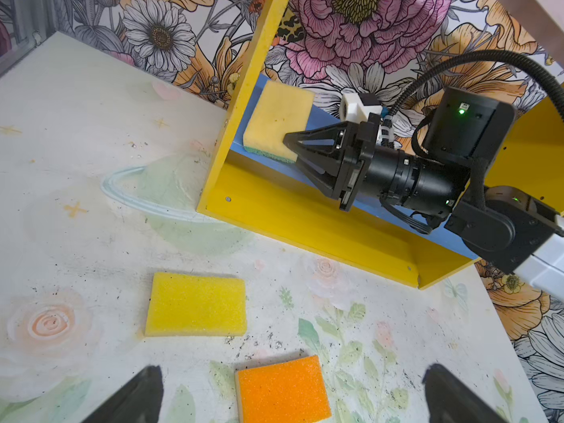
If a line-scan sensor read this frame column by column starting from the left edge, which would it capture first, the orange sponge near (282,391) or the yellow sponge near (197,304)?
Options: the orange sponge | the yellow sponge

the yellow sponge

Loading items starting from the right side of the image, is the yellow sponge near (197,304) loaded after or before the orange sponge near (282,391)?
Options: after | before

after

